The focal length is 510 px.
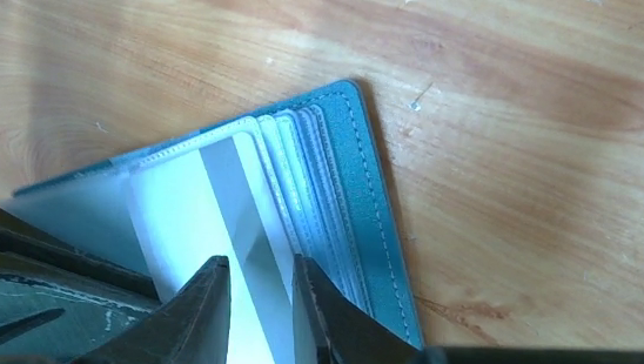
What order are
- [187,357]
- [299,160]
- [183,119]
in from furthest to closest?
[183,119] → [299,160] → [187,357]

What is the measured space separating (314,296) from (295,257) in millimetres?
36

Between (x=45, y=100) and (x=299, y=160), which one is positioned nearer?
(x=299, y=160)

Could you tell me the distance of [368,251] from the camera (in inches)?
5.90

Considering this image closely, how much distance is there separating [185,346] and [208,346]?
0.057 feet

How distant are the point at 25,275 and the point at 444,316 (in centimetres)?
12.5

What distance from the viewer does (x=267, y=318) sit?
16.0 centimetres

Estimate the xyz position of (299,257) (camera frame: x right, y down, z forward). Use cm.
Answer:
(-0.7, 2.1, 14.2)

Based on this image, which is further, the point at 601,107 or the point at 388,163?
the point at 388,163

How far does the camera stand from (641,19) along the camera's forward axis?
0.118 m

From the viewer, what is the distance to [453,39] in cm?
13.5

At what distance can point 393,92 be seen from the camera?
144 millimetres

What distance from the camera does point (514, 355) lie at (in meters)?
0.035

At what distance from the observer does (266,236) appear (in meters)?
0.154

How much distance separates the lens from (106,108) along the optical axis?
0.193 m

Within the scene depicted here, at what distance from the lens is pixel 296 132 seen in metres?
0.145

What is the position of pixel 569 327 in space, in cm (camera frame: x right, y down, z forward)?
(6.3, 3.7, 13.5)

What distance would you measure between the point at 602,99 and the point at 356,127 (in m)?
0.058

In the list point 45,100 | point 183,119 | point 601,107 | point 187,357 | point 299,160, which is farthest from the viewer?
point 45,100

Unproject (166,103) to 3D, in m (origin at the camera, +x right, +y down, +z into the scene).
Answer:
(-0.057, -0.028, 0.179)

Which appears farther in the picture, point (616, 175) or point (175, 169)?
point (175, 169)

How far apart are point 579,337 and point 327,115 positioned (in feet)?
0.287

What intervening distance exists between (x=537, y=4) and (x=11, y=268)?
0.158 metres
